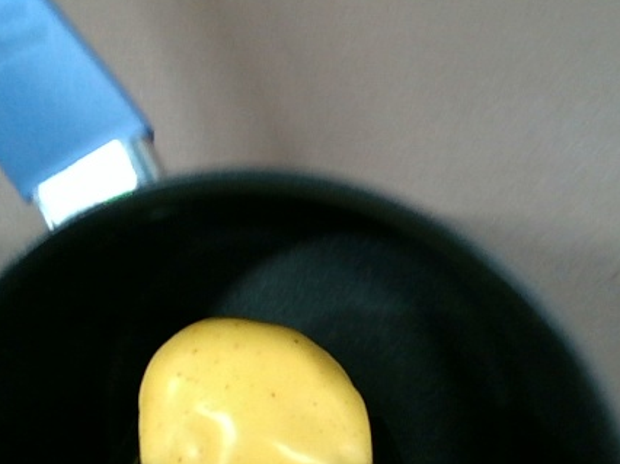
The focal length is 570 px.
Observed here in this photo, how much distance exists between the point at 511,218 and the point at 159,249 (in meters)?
0.121

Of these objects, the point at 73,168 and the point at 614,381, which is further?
the point at 614,381

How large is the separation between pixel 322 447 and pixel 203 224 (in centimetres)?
7.6

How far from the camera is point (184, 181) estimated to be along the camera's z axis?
12.8 centimetres

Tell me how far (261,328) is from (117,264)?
47 millimetres

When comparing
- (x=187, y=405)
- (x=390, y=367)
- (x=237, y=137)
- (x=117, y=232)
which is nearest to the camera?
(x=187, y=405)

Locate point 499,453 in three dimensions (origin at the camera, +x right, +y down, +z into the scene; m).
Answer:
(0.059, 0.069, 0.175)

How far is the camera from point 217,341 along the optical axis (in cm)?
13.0

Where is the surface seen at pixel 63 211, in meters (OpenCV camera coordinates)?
(-0.063, -0.005, 0.143)

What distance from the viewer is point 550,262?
198mm

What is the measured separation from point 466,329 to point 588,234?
0.057m

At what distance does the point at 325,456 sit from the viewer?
0.388 ft

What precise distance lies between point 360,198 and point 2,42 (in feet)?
0.309

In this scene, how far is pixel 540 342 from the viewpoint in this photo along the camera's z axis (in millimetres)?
155

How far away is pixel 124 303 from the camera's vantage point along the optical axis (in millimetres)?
169

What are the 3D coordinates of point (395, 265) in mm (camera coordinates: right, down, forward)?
(28, 11, 187)

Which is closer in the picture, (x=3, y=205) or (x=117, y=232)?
(x=117, y=232)

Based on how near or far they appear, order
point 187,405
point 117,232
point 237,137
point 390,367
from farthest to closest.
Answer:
point 237,137 > point 390,367 > point 117,232 > point 187,405

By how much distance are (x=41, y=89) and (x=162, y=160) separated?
0.080 metres

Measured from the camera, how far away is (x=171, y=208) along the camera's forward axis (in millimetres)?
140

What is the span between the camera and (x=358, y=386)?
0.193m

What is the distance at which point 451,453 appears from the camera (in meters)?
0.185

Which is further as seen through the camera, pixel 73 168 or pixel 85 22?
pixel 85 22
